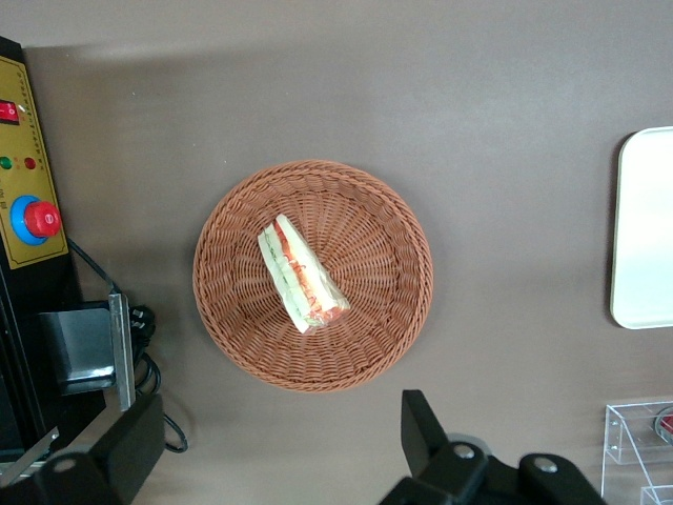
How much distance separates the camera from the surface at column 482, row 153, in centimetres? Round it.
52 cm
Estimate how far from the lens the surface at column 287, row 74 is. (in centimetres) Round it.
50 cm
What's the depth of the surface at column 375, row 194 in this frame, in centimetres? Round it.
47 cm
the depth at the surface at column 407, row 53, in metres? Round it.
0.50 m
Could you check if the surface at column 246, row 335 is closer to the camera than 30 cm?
no
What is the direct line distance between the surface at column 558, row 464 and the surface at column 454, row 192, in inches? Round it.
18 in
